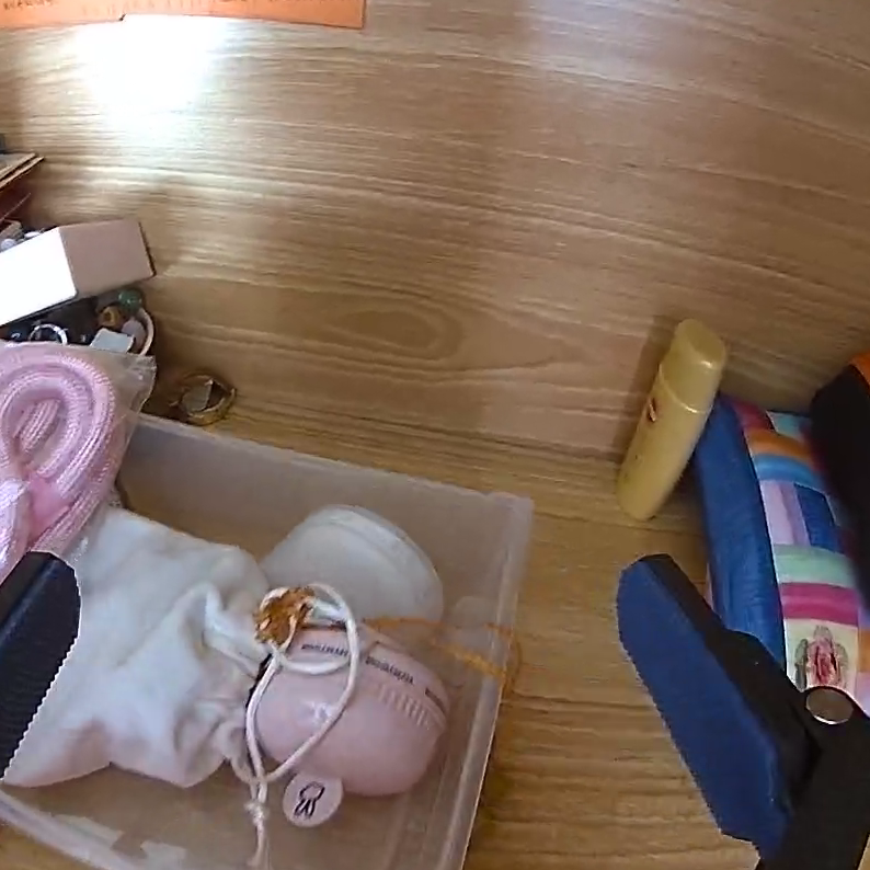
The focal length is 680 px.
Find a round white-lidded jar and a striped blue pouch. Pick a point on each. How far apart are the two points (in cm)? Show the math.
Round white-lidded jar: at (355, 559), depth ≈ 22.1 cm
Striped blue pouch: at (781, 570), depth ≈ 21.5 cm
Offset across the image ≈ 16.6 cm
Depth offset = 22.1 − 21.5 = 0.6 cm
Straight-line distance = √(offset across the image² + depth offset²) = √(16.6² + 0.6²) = 16.6 cm
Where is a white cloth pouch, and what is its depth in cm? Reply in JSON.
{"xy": [159, 656], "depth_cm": 18.4}
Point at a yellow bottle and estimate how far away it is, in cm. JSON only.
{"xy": [666, 434], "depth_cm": 29.0}
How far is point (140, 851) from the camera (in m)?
0.186
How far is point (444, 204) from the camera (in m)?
0.309
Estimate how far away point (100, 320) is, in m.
0.334
